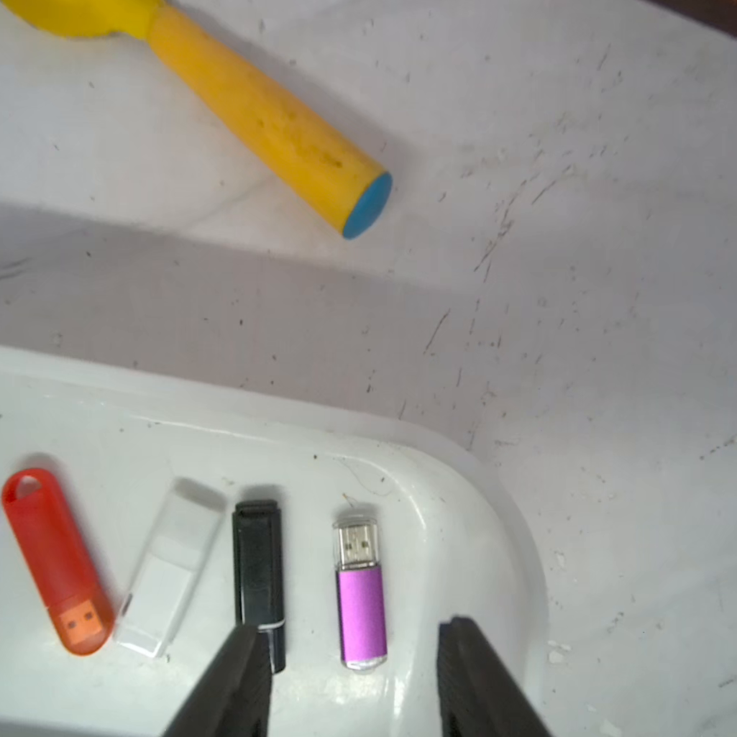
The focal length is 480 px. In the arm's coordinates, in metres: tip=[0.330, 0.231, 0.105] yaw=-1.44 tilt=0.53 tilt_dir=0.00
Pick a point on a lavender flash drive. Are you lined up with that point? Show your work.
Lavender flash drive: pixel (356, 529)
Going straight down, the gripper lands at: (337, 533)
Gap right in the picture ≈ 0.007 m
Gap up in the picture ≈ 0.002 m
Picture right, in the arm's axes = (cos(yaw), sin(yaw)) = (cos(-1.44), sin(-1.44)) = (0.130, -0.991)
Picture up, in the arm's axes = (-sin(yaw), cos(yaw)) = (0.991, 0.130)
Move = gap right × picture right + gap up × picture up = 0.007 × (0.130, -0.991) + 0.002 × (0.991, 0.130) = (0.003, -0.007) m
Target = tip + move = (0.330, 0.231) + (0.003, -0.007) = (0.333, 0.224) m
Length of the move = √(0.003² + (-0.007)²) = 0.008 m
Lined up (within 0.02 m)? 0.008 < 0.02, so yes
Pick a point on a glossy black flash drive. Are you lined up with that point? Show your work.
Glossy black flash drive: pixel (256, 523)
Going straight down, the gripper lands at: (337, 533)
Gap right in the picture ≈ -0.030 m
Gap up in the picture ≈ 0.005 m
Picture right, in the arm's axes = (cos(yaw), sin(yaw)) = (cos(-1.44), sin(-1.44)) = (0.130, -0.991)
Picture up, in the arm's axes = (-sin(yaw), cos(yaw)) = (0.991, 0.130)
Move = gap right × picture right + gap up × picture up = -0.030 × (0.130, -0.991) + 0.005 × (0.991, 0.130) = (0.001, 0.030) m
Target = tip + move = (0.330, 0.231) + (0.001, 0.030) = (0.331, 0.261) m
Length of the move = √(0.001² + 0.030²) = 0.030 m
Lined up (within 0.02 m)? 0.030 ≥ 0.02, so no
